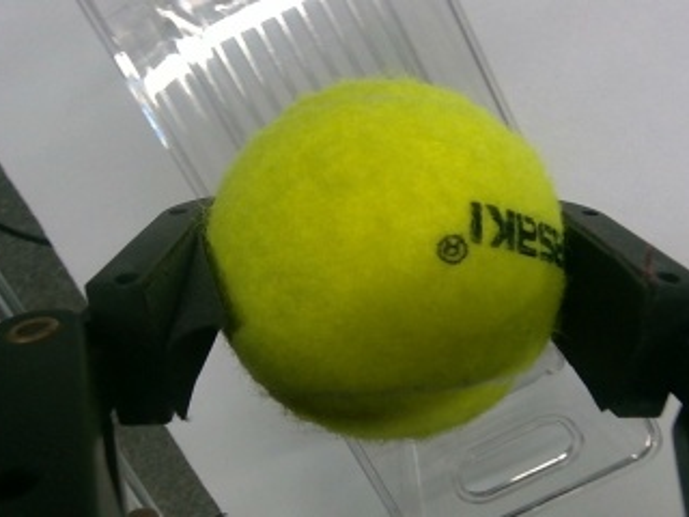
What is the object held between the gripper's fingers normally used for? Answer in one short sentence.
It is normally used for playing tennis.
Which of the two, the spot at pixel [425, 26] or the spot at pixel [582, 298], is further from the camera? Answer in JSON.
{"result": "spot at pixel [425, 26]"}
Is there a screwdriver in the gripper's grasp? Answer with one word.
No
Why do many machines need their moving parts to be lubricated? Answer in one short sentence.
Lubrication reduces friction and wear between the moving parts.
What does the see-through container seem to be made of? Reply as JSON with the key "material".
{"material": "clear plastic"}
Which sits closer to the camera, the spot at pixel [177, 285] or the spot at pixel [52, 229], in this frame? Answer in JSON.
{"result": "spot at pixel [177, 285]"}
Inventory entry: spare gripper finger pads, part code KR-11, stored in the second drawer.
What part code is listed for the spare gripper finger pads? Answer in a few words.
Part code KR-11
